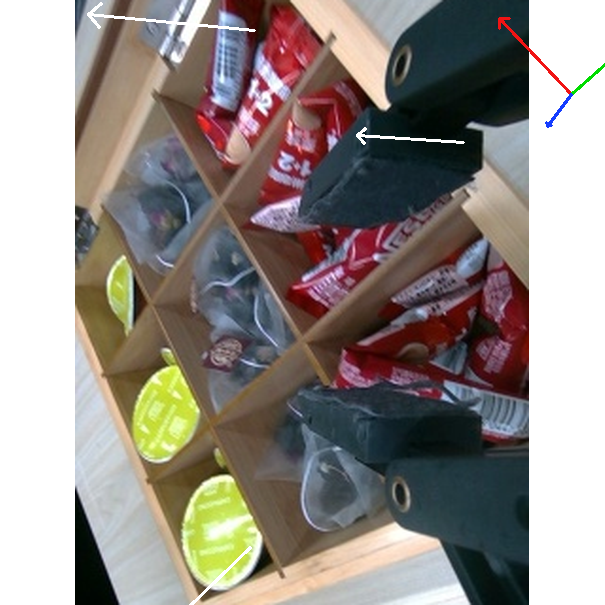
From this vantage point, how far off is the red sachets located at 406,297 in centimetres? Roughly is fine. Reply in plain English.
From the viewpoint of this photo, the red sachets located at 406,297 is 15 cm away.

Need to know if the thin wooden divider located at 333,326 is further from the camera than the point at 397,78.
yes

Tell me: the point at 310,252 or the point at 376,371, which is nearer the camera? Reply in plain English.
Looking at the point at 310,252 and the point at 376,371, what sits nearer the lens is the point at 376,371.

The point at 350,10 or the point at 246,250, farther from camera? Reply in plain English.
Between the point at 350,10 and the point at 246,250, the greater distance from the camera belongs to the point at 246,250.

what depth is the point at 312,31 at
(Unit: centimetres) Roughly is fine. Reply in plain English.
The distance from the camera to the point at 312,31 is 15 cm.

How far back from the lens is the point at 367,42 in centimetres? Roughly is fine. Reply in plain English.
The depth of the point at 367,42 is 13 cm.

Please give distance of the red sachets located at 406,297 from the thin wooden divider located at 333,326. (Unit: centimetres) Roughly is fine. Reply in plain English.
The red sachets located at 406,297 and the thin wooden divider located at 333,326 sit about 3 cm from each other.

